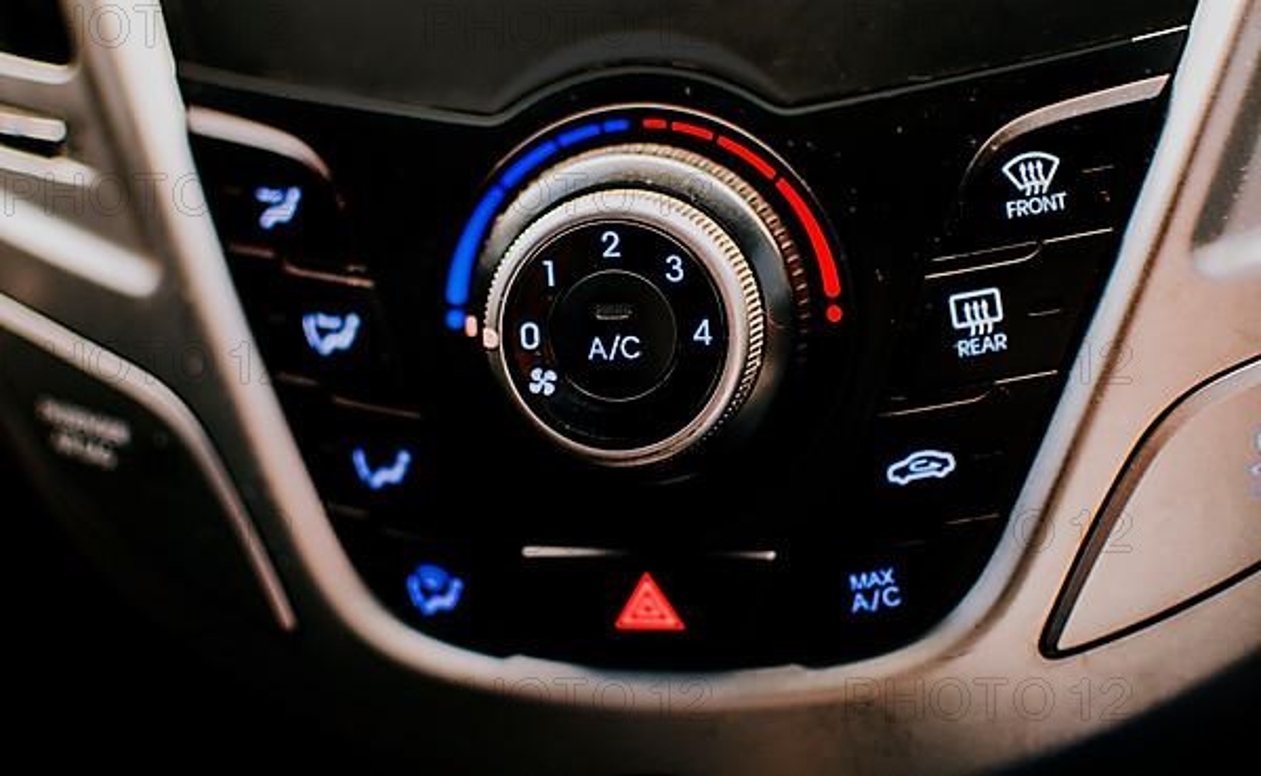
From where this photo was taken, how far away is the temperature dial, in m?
0.485
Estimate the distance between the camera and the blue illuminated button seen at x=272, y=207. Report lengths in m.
0.509
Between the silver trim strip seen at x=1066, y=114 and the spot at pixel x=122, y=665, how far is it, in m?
0.255
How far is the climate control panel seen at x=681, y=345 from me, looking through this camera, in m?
0.487
